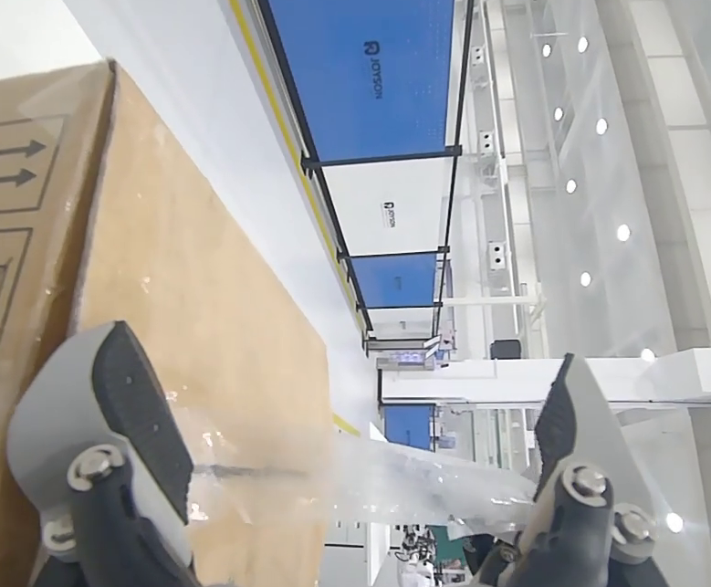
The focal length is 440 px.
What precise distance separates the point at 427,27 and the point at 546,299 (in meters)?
5.605

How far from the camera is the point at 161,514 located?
0.079 m

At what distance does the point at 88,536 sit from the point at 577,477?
8.6 centimetres

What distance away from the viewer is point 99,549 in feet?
0.213

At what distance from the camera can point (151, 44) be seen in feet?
4.995

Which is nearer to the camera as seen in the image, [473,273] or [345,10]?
[345,10]

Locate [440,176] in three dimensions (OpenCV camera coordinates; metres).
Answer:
(0.651, -0.891, 3.457)

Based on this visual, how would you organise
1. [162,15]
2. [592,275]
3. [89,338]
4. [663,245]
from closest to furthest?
[89,338] < [162,15] < [663,245] < [592,275]

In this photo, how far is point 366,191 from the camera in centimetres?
360.6

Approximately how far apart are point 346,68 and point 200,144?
120.5cm

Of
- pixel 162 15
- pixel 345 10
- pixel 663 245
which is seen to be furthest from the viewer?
pixel 663 245

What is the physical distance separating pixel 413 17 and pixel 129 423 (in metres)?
2.736

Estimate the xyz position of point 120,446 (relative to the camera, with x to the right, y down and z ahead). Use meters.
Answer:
(-0.047, 0.030, 0.082)

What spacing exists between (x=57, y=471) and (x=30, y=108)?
0.115 meters

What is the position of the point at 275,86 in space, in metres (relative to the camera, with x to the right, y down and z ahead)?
(-0.484, -1.245, 2.718)

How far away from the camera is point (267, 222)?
2621mm

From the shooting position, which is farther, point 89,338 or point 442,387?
point 442,387

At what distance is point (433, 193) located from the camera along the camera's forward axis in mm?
3621

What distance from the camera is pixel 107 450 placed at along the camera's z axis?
0.260ft

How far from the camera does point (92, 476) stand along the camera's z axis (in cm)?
7.4

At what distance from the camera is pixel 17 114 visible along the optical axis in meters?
0.134

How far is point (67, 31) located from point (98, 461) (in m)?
0.380
